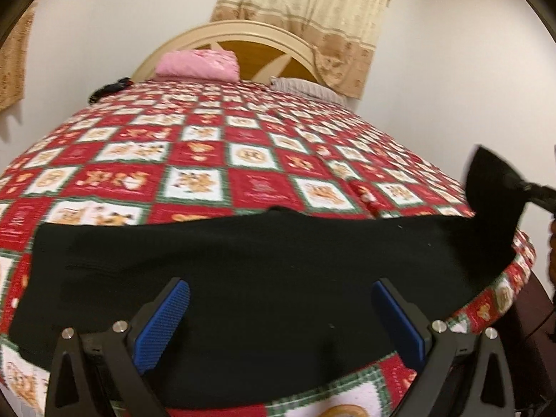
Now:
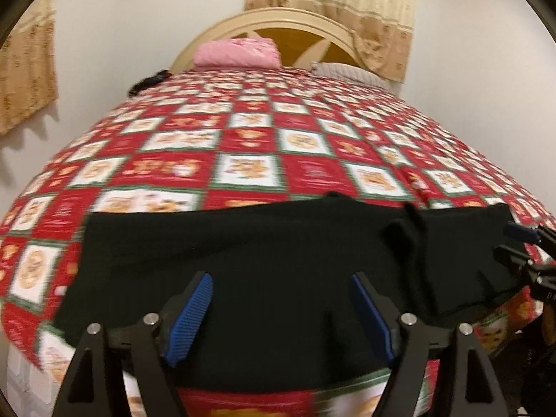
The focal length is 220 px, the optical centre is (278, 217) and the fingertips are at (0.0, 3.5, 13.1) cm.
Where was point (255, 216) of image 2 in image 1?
[209, 228]
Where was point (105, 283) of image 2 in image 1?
[53, 297]
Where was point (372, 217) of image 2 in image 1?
[327, 229]
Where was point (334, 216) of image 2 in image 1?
[288, 228]
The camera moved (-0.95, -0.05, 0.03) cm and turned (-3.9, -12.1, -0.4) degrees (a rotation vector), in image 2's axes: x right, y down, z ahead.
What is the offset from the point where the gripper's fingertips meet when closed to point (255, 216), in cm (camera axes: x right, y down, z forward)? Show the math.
Same point in image 1: (209, 228)
Lens distortion: small
Without the rotation = (209, 228) rotated by (3.9, 12.1, 0.4) degrees = (258, 213)
Disparity in x = 258 - 255 = 3 px, too small to triangulate
Estimated depth: about 17.8 cm
Right of the camera = (x - centre x) * depth / focal length = (255 - 278) * 17.8 / 220 = -1.9 cm
Down from the camera = (y - centre y) * depth / focal length = (216 - 217) * 17.8 / 220 = -0.1 cm
From the fingertips = (right, down, depth) - fingertips = (-1.9, -0.1, 17.8) - (0.0, 3.5, 13.1) = (-1.9, -3.6, 4.7) cm
Between the fingers? no
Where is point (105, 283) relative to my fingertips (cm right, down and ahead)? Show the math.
Same point in image 1: (53, 297)
Lens distortion: too large to triangulate
Estimated depth: about 11.4 cm
Right of the camera: about -12.3 cm
Down from the camera: about 4.7 cm
From the fingertips = (right, down, depth) - fingertips = (-12.3, 4.7, 11.4) - (0.0, 3.5, 13.1) = (-12.3, 1.2, -1.7) cm
Between the fingers? no
